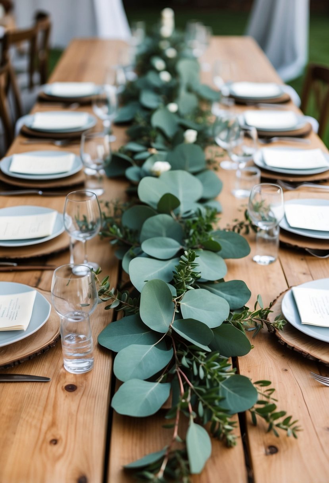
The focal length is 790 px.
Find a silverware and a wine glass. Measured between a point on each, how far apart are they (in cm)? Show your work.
Silverware: pixel (283, 139), depth ≈ 250.4 cm
Wine glass: pixel (82, 221), depth ≈ 177.4 cm
Difference in the image plane ≈ 63.0 cm
Depth difference = 250.4 - 177.4 = 73.0 cm
Straight-line distance = √(difference in the image plane² + depth difference²) = √(63.0² + 73.0²) = 96.4 cm
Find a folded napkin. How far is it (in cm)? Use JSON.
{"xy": [41, 163], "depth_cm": 225.9}
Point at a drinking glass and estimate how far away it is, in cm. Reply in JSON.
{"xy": [266, 219], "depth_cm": 185.3}
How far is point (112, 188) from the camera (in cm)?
219.8
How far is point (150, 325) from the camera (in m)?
1.537
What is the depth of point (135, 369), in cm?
147.7
